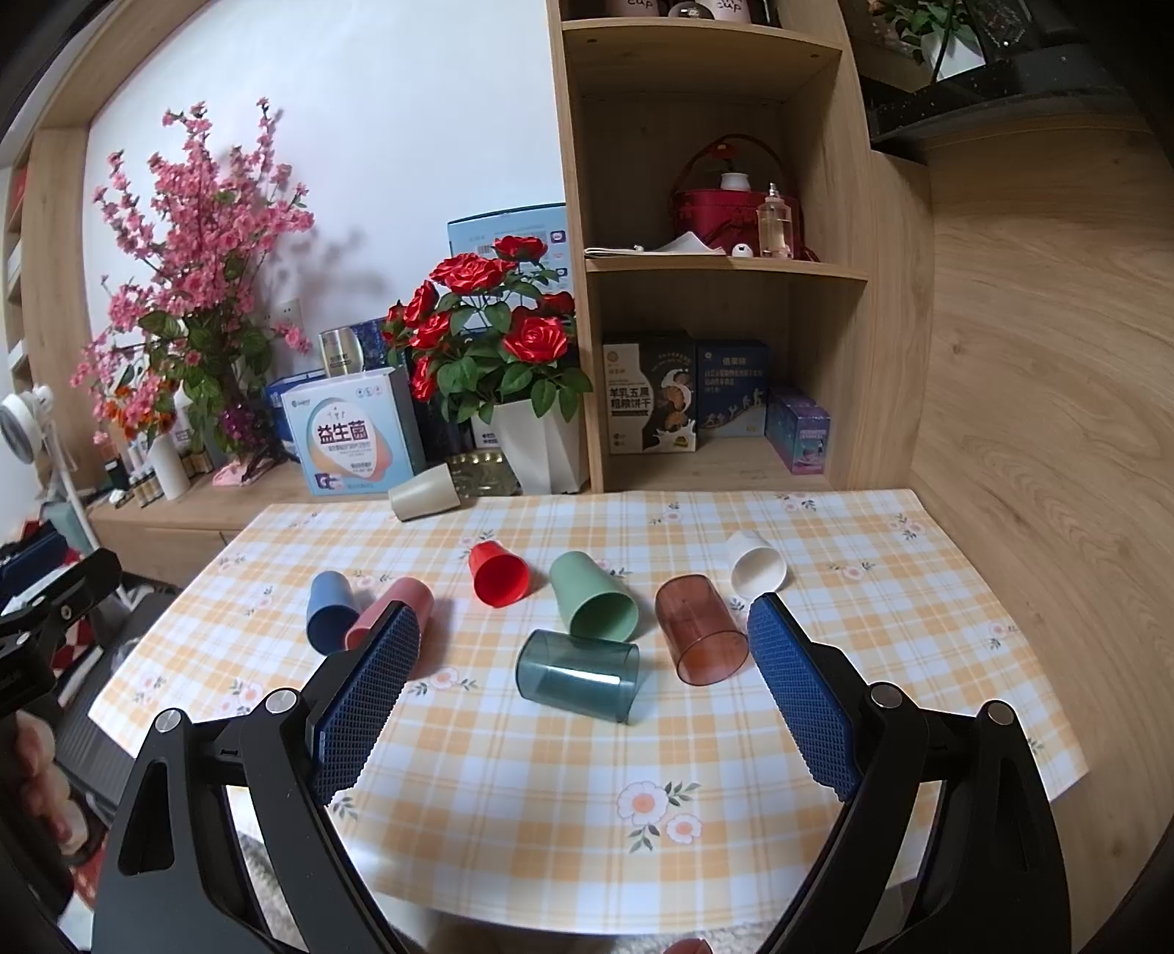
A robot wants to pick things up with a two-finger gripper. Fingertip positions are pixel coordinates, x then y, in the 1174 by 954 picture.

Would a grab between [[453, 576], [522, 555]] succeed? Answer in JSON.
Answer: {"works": true}

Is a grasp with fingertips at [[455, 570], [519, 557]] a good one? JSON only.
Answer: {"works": true}

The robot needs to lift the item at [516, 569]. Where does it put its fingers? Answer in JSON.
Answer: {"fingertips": [[465, 586], [533, 566]]}

